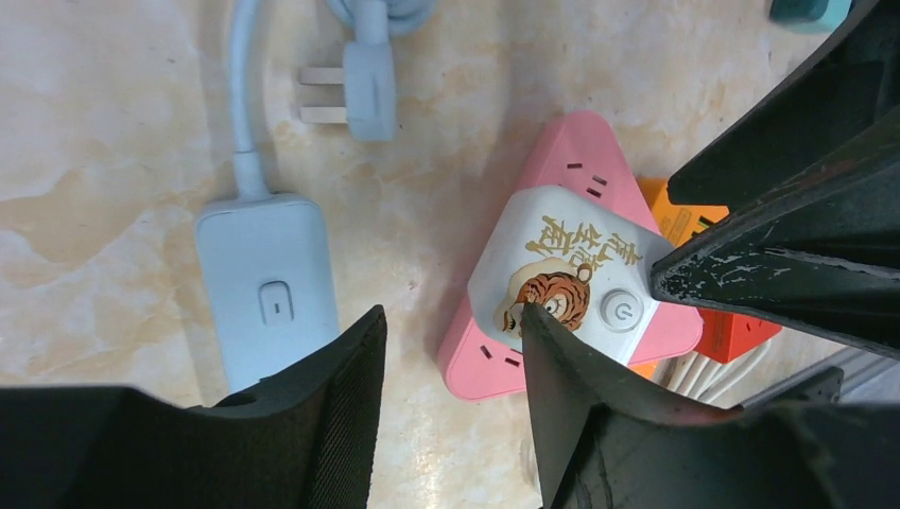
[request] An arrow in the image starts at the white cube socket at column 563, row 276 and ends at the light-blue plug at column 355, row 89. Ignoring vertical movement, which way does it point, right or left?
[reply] Left.
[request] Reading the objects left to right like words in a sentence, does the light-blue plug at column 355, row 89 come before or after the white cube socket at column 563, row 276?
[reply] Before.
